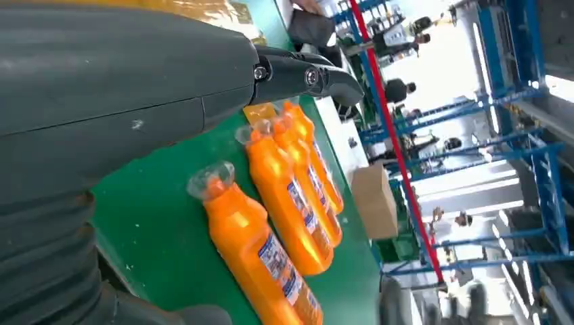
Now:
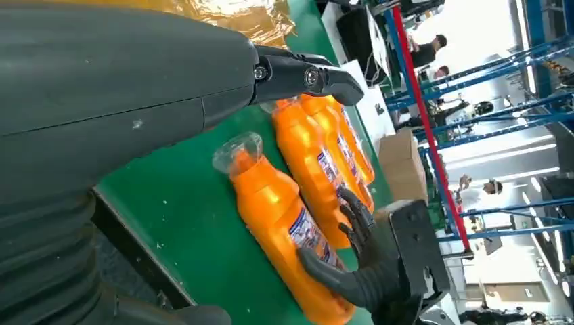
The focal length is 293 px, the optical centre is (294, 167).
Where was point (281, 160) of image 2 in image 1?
[252, 189]
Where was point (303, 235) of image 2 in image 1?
[271, 258]
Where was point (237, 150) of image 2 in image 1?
[211, 177]
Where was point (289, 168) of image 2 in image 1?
[261, 196]
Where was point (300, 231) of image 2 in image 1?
[268, 254]
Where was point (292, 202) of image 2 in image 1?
[261, 227]
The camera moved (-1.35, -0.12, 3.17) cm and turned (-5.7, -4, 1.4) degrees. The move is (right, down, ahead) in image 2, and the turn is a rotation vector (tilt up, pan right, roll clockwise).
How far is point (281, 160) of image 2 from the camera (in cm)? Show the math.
Same point in image 1: (252, 189)
Lens distortion: small
With the camera's turn undone = (252, 189) rotated by (5.7, 4, -1.4) degrees = (273, 161)
Shift in x = 273 − 281 = -8 px, too small to triangulate
Estimated depth ≈ 50.0 cm
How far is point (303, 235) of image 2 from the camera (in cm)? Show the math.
Same point in image 1: (271, 258)
Lens distortion: small
With the camera's turn undone = (271, 258) rotated by (5.7, 4, -1.4) degrees = (294, 227)
Shift in x = 294 − 303 = -9 px, too small to triangulate
Estimated depth ≈ 37.3 cm
